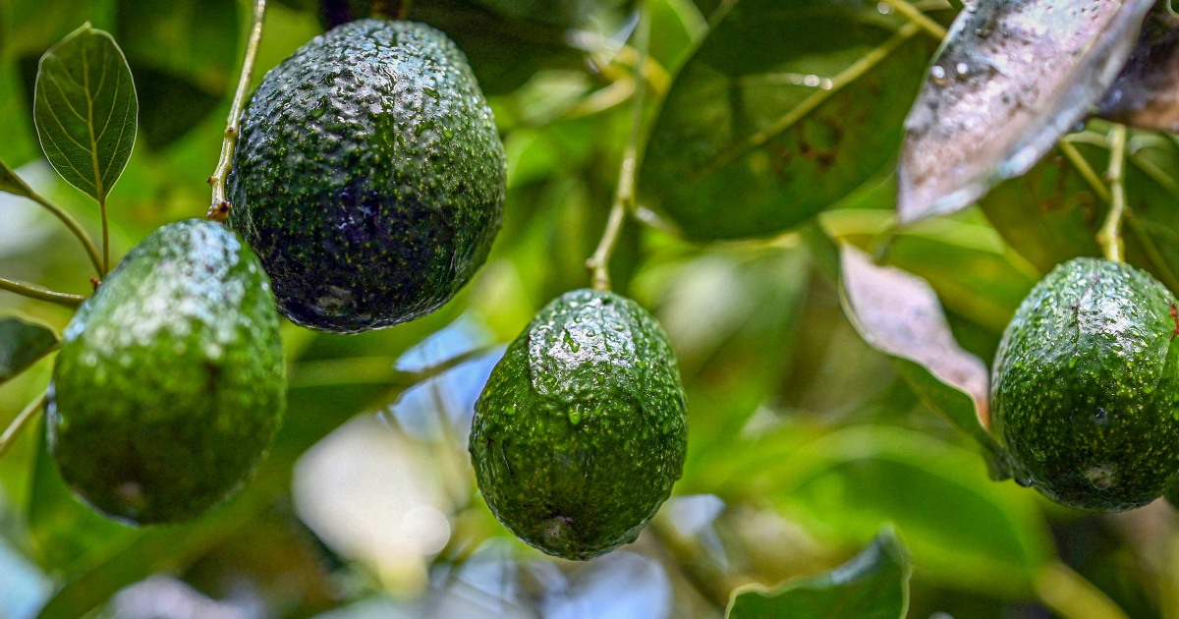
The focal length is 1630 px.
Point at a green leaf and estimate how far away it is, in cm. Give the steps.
Position in the image: (916, 342)
Edges: (843, 248), (998, 450)
Span in pixels = sqrt((998 - 843)**2 + (450 - 248)**2) = 255 px
Real span ~ 8.8 cm
Depth = focal length * real span / span in pixels = 1630 * 8.8 / 255 = 56.3 cm
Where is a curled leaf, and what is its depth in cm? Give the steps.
Position in the image: (84, 111)
Edges: (81, 28), (94, 198)
Span in pixels = sqrt((94 - 81)**2 + (198 - 28)**2) = 170 px
Real span ~ 4.9 cm
Depth = focal length * real span / span in pixels = 1630 * 4.9 / 170 = 47.0 cm
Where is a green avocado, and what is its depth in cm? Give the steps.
Position in the image: (367, 177)
Edges: (344, 330), (391, 22)
Span in pixels = sqrt((391 - 344)**2 + (330 - 22)**2) = 312 px
Real span ~ 8.9 cm
Depth = focal length * real span / span in pixels = 1630 * 8.9 / 312 = 46.5 cm
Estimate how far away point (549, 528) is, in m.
0.469
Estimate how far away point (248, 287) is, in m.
0.410
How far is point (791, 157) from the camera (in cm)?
59.4
